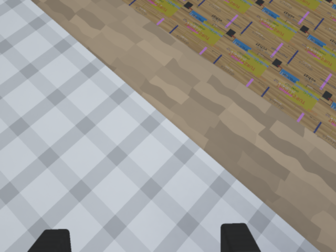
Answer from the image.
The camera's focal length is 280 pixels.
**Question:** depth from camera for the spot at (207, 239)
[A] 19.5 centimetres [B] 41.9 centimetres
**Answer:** A

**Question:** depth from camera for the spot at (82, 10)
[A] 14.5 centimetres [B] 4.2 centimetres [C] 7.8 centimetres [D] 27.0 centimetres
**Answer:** D

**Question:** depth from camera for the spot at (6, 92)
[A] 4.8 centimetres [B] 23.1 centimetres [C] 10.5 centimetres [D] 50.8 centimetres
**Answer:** B

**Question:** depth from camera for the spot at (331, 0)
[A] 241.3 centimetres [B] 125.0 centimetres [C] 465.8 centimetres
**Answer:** B

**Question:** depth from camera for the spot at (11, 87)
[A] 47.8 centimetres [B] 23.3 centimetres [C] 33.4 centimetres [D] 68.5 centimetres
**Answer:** B

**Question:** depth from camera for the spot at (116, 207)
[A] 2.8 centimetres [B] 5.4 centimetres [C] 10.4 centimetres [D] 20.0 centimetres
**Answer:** D

